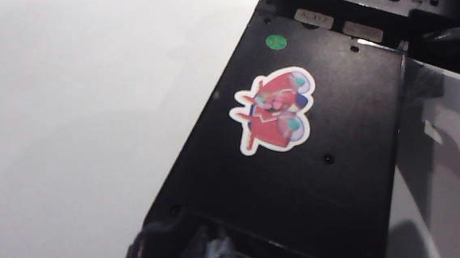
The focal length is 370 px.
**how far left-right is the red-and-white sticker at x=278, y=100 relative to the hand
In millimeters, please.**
right by 22mm

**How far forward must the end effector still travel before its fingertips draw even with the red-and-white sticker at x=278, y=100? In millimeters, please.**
approx. 72mm

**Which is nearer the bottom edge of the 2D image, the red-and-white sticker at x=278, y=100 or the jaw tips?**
the jaw tips

